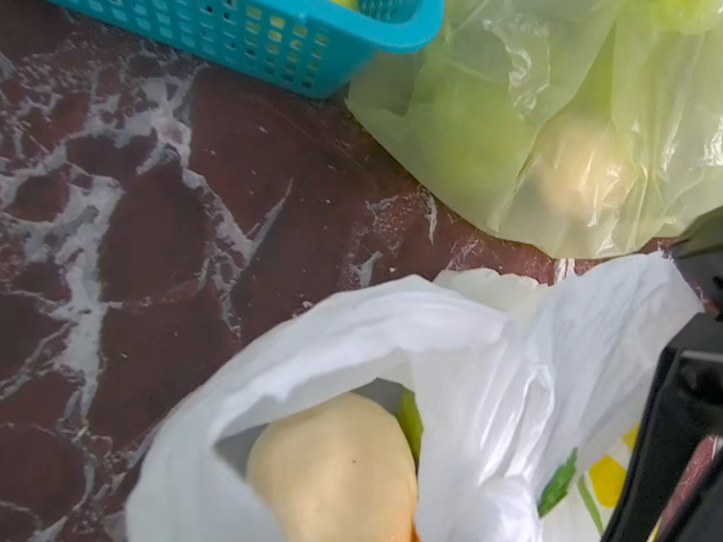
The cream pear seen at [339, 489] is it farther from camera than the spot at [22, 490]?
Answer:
No
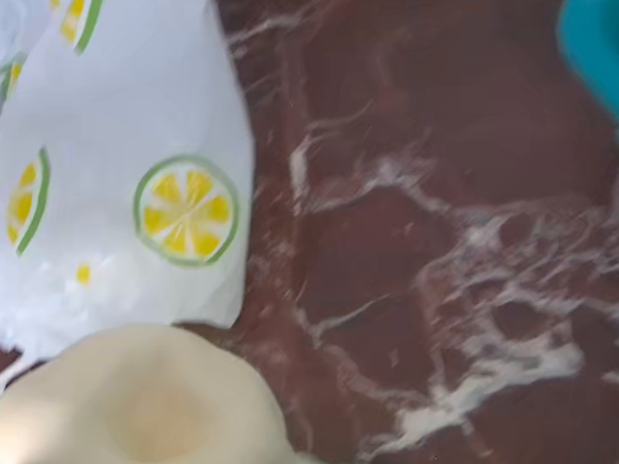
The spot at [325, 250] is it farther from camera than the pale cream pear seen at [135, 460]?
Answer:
Yes
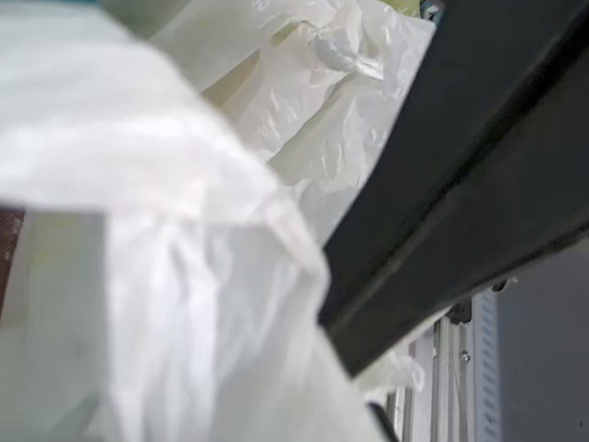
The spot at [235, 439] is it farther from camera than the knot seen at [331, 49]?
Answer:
No
